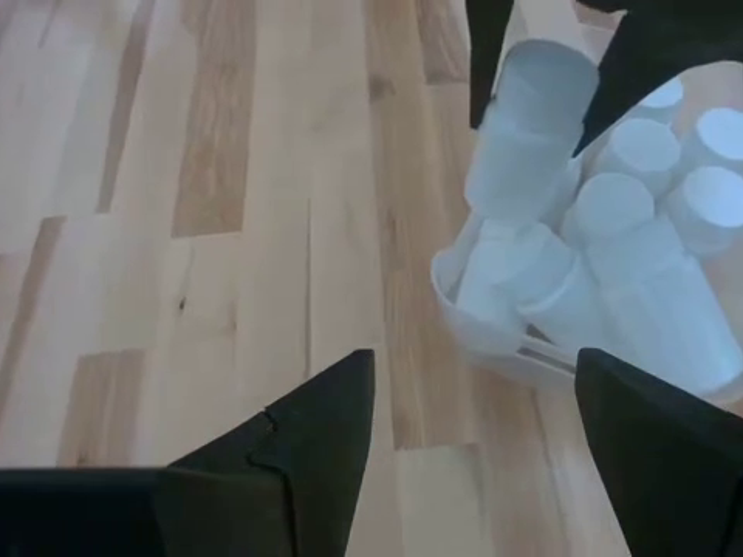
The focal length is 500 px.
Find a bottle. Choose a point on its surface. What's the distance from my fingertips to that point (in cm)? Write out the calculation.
Where the fingertips would meet: pixel (478, 367), depth: about 10.9 cm
Bottle: pixel (548, 78), depth: about 18.5 cm
Forward = object depth - fingertip depth = 18.5 - 10.9 = 7.6 cm
Right of the fingertips: about 3.3 cm
Down from the fingertips: about -9.4 cm
Total distance = sqrt(forward^2 + right^2 + down^2) = sqrt(7.6^2 + 3.3^2 + (-9.4)^2) = 12.5 cm
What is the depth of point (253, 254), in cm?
31.5
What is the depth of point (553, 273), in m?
0.225
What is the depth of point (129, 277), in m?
0.308
